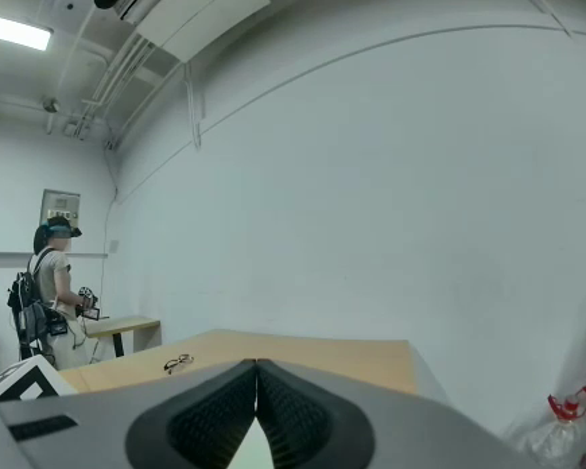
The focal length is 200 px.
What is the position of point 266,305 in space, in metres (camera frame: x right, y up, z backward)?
(-0.132, -0.364, -0.999)

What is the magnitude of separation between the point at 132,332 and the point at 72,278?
0.982m

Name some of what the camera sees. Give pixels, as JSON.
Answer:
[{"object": "person", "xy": [54, 286]}]

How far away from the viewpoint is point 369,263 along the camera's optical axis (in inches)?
32.57

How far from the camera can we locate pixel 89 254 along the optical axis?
1681 millimetres

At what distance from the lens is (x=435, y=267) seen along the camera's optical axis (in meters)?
0.722

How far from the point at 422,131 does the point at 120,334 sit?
2.472 metres

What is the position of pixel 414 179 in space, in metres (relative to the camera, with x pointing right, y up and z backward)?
(0.496, 0.225, -0.791)

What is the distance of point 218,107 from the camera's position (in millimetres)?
1375

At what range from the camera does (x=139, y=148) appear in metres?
1.879

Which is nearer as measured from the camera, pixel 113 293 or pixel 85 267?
pixel 85 267

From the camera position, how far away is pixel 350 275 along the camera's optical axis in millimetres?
853

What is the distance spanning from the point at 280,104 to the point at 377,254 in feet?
3.179

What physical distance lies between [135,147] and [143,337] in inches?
87.28

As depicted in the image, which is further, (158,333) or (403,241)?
(158,333)

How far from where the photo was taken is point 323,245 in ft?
3.008

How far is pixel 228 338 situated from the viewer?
903 millimetres

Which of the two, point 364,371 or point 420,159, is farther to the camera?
point 420,159
